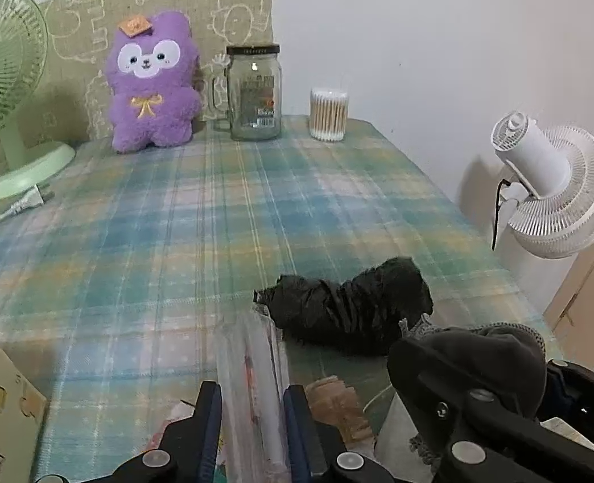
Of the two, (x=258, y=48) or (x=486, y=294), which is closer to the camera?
(x=486, y=294)

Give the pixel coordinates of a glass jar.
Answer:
[255,93]

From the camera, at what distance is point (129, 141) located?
0.444 meters

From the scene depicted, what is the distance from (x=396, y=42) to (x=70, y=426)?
67.6cm

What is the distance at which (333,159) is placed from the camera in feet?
1.436

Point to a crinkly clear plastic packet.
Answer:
[253,395]

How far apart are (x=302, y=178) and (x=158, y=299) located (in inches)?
8.60

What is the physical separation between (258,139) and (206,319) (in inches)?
12.78

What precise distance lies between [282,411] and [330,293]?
94 millimetres

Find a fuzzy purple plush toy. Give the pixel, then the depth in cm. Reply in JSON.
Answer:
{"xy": [153, 81], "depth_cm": 41.5}

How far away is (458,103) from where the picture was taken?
62.0 centimetres

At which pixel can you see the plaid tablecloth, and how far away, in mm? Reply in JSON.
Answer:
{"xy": [188, 224], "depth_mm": 307}

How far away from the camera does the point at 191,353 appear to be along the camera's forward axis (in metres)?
0.195

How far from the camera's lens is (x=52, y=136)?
49.5cm

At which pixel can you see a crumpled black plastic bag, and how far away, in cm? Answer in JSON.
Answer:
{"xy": [350, 303], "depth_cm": 20.0}

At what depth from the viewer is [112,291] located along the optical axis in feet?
0.766

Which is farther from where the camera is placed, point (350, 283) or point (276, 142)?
point (276, 142)

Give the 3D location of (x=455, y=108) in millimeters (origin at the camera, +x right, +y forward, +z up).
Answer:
(323, 625, 278)

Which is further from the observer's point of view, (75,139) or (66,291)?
(75,139)

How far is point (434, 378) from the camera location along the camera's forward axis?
94 mm

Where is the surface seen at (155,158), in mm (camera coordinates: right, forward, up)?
(-184, 433, 116)

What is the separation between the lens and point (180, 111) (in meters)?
0.450
